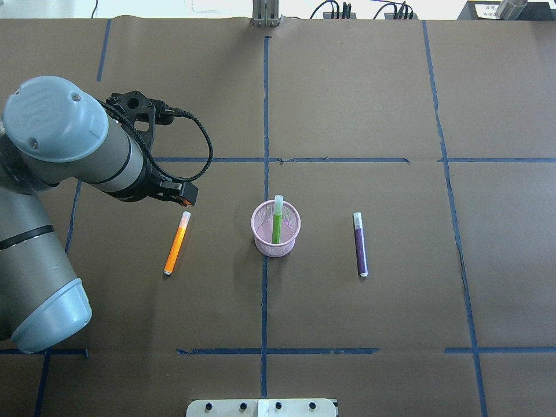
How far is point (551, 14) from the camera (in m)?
1.113
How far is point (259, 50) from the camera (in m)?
1.005
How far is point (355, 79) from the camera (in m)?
0.973
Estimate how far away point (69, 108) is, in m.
0.353
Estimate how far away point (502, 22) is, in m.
1.038
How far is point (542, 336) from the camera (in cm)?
77.2
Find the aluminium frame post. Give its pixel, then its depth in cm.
(265, 13), 99.2 cm
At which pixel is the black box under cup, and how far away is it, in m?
(534, 10), 1.108 m
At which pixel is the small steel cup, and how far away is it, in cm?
(508, 10), 107.7 cm
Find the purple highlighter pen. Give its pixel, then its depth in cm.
(358, 217), 85.2 cm
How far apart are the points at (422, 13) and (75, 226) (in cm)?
110.6
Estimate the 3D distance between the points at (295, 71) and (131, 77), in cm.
39.4
